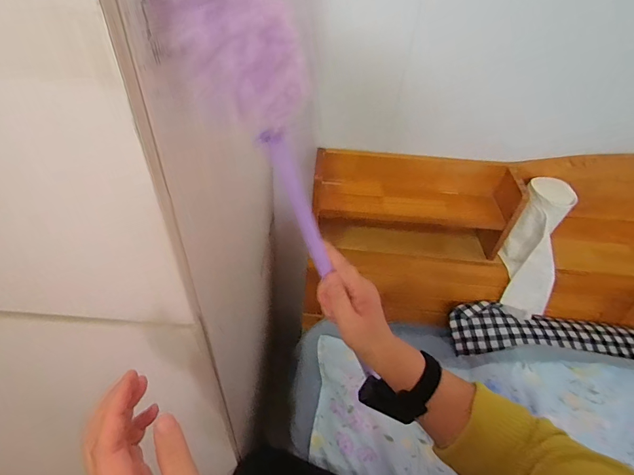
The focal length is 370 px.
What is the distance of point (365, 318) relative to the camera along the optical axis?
412 mm

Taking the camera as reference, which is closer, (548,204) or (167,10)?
(167,10)

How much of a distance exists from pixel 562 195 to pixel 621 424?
45.6 cm

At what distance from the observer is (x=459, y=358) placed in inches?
35.01

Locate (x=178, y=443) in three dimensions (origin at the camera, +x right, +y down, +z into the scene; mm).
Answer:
(-99, 148, 259)

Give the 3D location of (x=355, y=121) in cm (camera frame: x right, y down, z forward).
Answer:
(8.2, -25.4, 81.1)

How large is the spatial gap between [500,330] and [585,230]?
0.35 metres

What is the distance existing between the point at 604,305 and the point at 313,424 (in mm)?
757

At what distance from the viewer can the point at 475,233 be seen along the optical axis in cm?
87.6

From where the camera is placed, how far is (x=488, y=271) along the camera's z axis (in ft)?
2.94

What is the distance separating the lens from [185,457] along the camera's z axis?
25.7cm

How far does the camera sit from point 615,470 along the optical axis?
344 millimetres

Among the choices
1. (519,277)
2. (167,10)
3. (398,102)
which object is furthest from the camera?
(519,277)

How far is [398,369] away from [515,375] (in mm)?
504

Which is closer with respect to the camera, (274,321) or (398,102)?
(398,102)

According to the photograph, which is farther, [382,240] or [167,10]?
[382,240]

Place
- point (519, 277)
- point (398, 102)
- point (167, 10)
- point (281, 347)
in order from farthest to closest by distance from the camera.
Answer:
point (281, 347)
point (519, 277)
point (398, 102)
point (167, 10)

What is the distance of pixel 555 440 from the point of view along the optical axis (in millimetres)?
399

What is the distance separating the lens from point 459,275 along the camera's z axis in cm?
90.0

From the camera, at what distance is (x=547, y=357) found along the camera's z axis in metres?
0.80

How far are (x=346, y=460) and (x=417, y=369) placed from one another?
0.41m

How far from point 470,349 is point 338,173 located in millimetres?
520

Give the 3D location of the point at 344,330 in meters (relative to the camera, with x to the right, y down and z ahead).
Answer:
(0.030, 0.104, 0.413)
